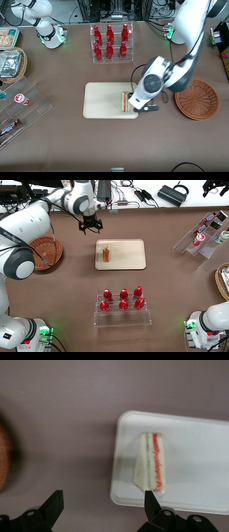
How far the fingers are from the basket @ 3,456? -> It measures 28.9 cm.
